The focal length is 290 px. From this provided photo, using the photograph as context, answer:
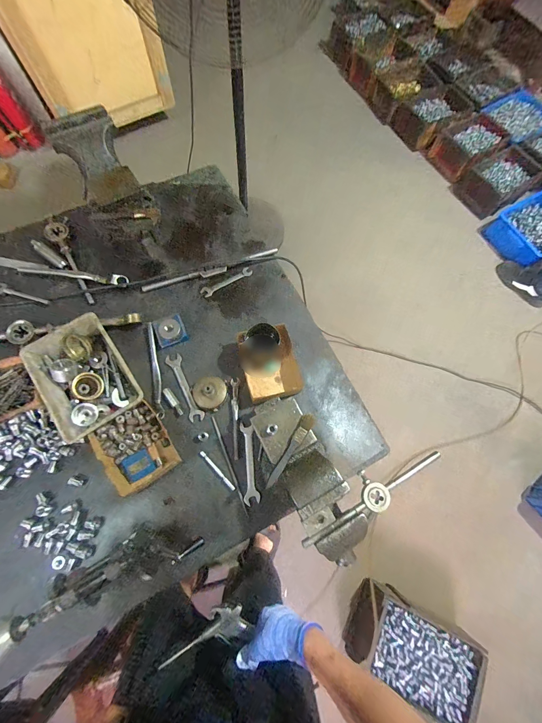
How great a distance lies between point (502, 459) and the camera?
1241 millimetres

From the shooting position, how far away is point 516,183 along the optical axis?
1.614m

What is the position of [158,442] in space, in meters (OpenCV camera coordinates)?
(-0.250, 0.180, 0.652)

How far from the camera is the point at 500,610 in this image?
1073mm

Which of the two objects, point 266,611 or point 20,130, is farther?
point 20,130

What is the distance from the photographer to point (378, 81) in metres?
1.856

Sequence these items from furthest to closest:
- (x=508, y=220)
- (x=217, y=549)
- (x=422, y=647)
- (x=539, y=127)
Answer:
1. (x=539, y=127)
2. (x=508, y=220)
3. (x=422, y=647)
4. (x=217, y=549)

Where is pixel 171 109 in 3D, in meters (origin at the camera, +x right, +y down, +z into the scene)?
(-0.563, -1.422, 1.655)

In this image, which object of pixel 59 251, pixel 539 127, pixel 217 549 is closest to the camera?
pixel 217 549

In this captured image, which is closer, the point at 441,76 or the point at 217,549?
the point at 217,549

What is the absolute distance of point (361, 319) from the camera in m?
1.658

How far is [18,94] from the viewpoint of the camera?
146.9 centimetres

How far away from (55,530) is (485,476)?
1501 mm

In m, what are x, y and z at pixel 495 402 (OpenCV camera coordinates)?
(1.028, 0.190, 1.347)

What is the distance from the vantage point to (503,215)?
157.5 centimetres

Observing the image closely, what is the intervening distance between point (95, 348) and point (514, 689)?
1.712 metres

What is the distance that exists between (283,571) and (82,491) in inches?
34.21

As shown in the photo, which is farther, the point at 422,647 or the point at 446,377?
the point at 446,377

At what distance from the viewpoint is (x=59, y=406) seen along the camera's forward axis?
646 mm

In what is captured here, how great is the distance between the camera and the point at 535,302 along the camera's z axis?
1501 millimetres

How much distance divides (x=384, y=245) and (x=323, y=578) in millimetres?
1759

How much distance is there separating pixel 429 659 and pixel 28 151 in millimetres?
3036

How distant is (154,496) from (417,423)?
3.880 ft
